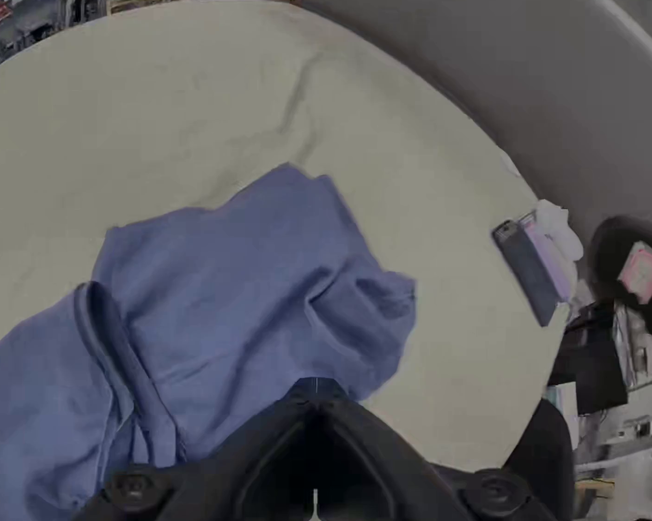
Compare the depth of pixel <279, 47> and pixel <425, 192>. Which is farther?
=> pixel <279, 47>
is pixel <523, 225> nearer to camera compared to pixel <112, 250>
Write 1 for yes and 0 for no.
=> 0
Find the distance between pixel <512, 363> and the camera. (Unit: inches)
=> 9.4 inches
Pixel <245, 47> is how far from the camera (inches)?
=> 15.3 inches
So how far is pixel <523, 225> from pixel <245, 47> (inches)?
=> 24.2 inches
what depth is pixel <464, 320> at
(Unit: inches)
=> 9.4 inches
